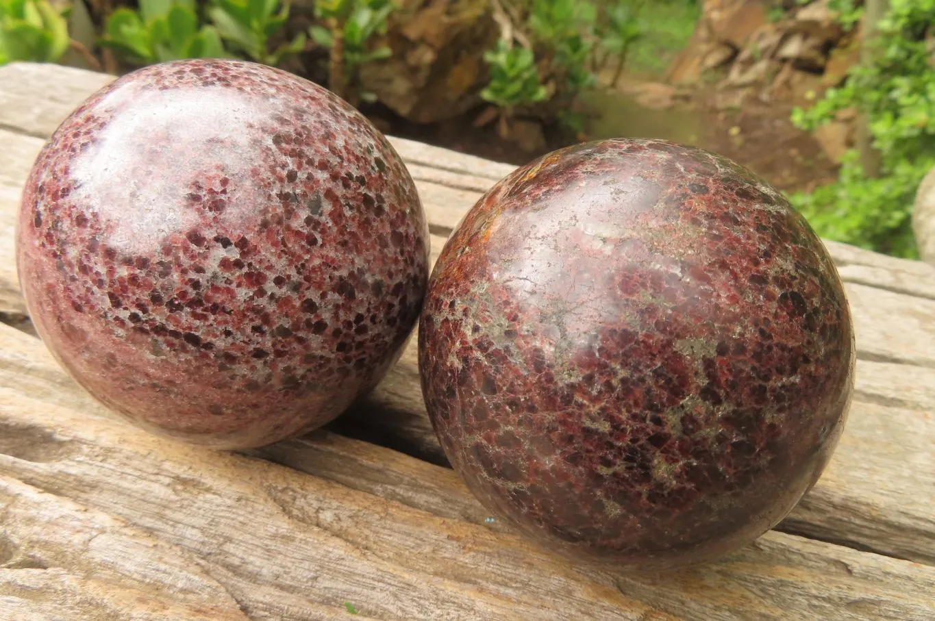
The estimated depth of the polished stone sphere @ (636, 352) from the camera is 25.8 centimetres.
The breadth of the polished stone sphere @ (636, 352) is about 11.0 centimetres.
